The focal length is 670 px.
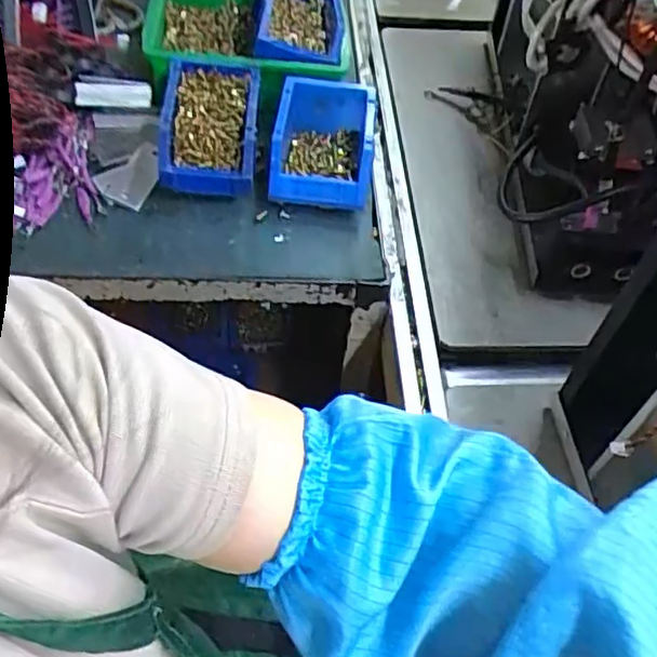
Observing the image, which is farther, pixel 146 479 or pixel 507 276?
pixel 507 276

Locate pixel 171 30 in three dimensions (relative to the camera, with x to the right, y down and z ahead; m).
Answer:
(-0.197, -0.373, 0.839)

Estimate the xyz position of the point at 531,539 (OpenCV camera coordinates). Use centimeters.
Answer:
(7.3, 7.6, 24.1)

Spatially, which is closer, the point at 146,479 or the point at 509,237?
the point at 146,479

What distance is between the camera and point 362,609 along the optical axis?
0.808 feet

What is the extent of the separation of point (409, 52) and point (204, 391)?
0.900 meters

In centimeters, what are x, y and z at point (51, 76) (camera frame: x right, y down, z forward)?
(-32.8, -29.8, 79.2)

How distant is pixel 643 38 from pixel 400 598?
0.611 metres

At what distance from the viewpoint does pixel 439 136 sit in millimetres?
899

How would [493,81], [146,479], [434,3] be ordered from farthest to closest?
[434,3] > [493,81] > [146,479]

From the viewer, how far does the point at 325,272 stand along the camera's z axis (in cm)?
69.2

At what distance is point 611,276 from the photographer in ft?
2.252

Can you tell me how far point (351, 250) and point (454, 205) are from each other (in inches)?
7.15

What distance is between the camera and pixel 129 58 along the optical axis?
849 mm

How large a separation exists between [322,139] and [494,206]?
22.2 cm

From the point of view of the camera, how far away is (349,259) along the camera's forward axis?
707 millimetres

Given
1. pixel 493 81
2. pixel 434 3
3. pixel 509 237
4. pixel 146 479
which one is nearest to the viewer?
pixel 146 479

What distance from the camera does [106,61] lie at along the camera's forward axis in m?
0.841

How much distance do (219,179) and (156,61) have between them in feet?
0.589

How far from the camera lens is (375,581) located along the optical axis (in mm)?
252

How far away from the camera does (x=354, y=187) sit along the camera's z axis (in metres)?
0.726

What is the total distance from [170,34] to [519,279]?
52.7cm
